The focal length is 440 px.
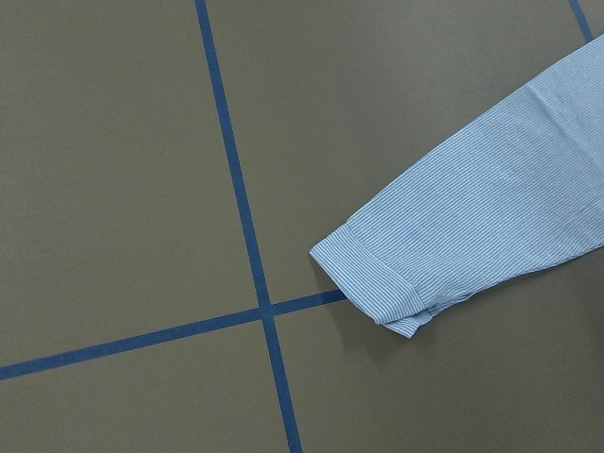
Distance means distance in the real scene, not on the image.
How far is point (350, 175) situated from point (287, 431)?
0.227 metres

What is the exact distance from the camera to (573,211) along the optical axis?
41.6cm

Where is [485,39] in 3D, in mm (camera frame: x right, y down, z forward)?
(190, -197, 454)

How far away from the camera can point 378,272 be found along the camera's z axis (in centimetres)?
37.5

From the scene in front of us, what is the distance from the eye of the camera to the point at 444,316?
0.387m

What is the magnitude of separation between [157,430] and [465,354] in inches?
10.37

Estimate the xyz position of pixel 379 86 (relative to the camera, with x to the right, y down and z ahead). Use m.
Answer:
(0.075, -0.139, 0.428)

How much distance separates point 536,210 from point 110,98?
1.338 feet

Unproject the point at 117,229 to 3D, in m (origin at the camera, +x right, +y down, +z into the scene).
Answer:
(-0.158, 0.001, 0.376)

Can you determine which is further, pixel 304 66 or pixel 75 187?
pixel 304 66

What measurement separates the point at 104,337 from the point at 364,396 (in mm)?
219

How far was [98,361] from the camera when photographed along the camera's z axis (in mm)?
352

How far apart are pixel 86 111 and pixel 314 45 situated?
0.223m

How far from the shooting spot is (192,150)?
0.397 meters

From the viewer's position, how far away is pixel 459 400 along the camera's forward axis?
1.220 feet

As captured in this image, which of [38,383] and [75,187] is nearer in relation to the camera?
[38,383]

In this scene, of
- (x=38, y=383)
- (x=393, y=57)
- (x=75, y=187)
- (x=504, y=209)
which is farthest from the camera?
(x=393, y=57)

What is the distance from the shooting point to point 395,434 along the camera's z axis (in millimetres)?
362

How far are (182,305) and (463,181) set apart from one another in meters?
0.276

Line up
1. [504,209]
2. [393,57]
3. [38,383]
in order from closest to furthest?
[38,383]
[504,209]
[393,57]

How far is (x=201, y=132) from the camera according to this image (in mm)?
401

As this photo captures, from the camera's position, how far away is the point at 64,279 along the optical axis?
0.364m

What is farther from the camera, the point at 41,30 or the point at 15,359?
the point at 41,30
